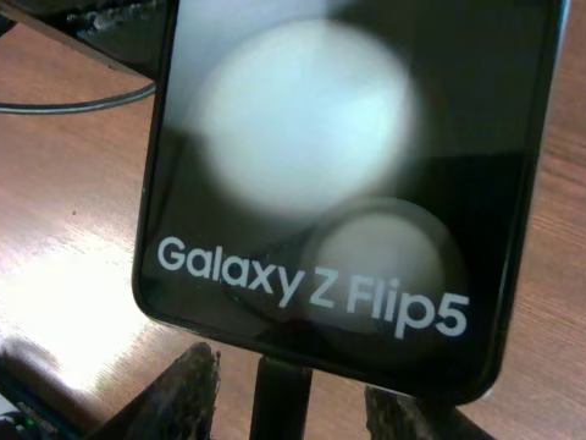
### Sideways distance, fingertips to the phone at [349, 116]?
9mm to the right

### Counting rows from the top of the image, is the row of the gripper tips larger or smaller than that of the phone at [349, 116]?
larger

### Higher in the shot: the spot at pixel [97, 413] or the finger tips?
the finger tips

